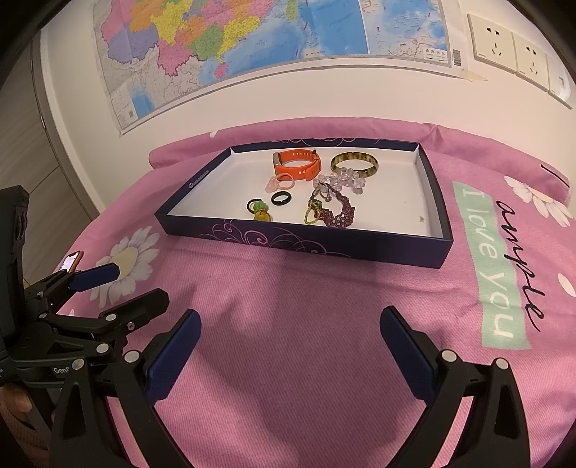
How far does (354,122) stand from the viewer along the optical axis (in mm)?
307

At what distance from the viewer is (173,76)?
338 mm

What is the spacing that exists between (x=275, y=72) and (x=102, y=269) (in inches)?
15.42

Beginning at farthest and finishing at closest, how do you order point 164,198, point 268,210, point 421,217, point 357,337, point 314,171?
1. point 164,198
2. point 314,171
3. point 268,210
4. point 421,217
5. point 357,337

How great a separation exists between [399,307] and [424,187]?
0.15 meters

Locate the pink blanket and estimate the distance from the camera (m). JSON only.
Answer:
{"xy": [324, 324], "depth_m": 0.136}

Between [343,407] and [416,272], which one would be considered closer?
[343,407]

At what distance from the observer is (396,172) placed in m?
0.24

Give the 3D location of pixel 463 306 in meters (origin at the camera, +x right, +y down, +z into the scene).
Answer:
(0.123, 0.040, 0.116)

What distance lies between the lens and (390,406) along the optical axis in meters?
0.09

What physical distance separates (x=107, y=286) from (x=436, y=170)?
44.0 centimetres

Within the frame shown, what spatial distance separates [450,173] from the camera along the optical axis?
0.22 metres

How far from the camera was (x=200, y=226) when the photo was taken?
20.6 centimetres

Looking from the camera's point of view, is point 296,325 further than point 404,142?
No

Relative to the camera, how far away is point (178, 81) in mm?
348

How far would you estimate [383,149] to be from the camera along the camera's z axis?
0.839 feet

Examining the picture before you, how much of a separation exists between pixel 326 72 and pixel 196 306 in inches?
14.82

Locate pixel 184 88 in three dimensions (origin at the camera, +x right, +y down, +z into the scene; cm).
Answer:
(-23.8, -36.7, 36.0)

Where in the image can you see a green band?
[493,274]
